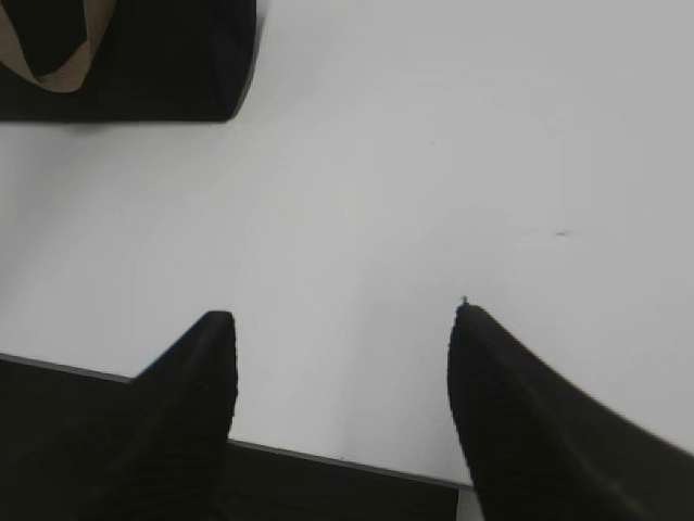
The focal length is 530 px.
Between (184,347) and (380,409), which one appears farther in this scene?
(380,409)

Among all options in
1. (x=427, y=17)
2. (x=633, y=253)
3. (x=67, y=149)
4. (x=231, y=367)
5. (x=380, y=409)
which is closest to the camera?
(x=231, y=367)

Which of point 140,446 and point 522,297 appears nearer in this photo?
point 140,446

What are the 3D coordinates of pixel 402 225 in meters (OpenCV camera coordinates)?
(0.041, -0.026, 0.388)

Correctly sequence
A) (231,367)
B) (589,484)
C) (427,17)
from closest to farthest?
(589,484) → (231,367) → (427,17)

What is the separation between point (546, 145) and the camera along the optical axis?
422 mm

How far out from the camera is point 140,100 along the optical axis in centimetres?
43.5

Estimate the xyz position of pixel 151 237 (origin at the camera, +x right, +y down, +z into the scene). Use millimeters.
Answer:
(-143, -17, 393)

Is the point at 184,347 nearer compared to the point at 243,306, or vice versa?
the point at 184,347

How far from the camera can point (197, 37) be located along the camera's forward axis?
1.294 ft

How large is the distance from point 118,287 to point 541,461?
0.350 meters

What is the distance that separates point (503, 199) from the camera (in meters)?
0.396

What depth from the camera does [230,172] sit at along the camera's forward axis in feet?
1.387

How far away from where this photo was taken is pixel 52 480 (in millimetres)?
63

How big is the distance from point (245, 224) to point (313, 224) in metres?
0.050

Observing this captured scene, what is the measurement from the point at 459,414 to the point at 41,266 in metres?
0.362

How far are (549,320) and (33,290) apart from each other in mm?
348

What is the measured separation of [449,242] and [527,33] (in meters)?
0.251

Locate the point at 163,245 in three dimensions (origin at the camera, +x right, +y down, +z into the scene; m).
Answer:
(-0.133, -0.011, 0.388)

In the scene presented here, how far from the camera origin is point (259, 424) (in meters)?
0.319

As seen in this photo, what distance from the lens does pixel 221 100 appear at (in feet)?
1.429

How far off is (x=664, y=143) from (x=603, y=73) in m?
0.088

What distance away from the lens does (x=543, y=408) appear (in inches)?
3.15
